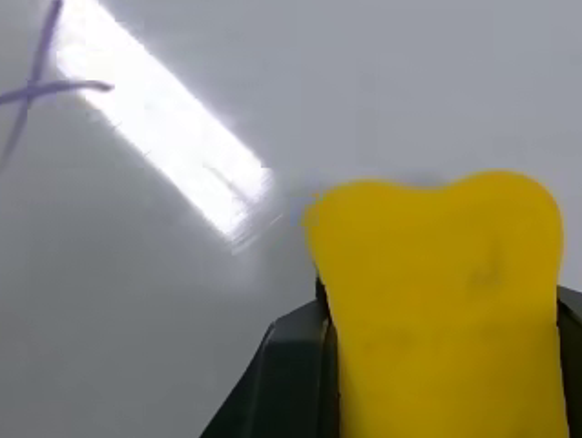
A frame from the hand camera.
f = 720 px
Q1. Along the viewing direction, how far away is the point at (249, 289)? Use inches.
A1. It's 4.8 inches away.

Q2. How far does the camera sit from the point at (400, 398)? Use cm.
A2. Estimated at 8.2 centimeters.

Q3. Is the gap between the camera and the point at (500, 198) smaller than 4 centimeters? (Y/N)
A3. N

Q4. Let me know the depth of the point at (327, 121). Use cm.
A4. Roughly 12.8 centimeters from the viewpoint.

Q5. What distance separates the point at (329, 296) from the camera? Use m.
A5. Close to 0.089 meters.

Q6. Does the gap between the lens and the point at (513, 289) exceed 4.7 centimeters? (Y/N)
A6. Y

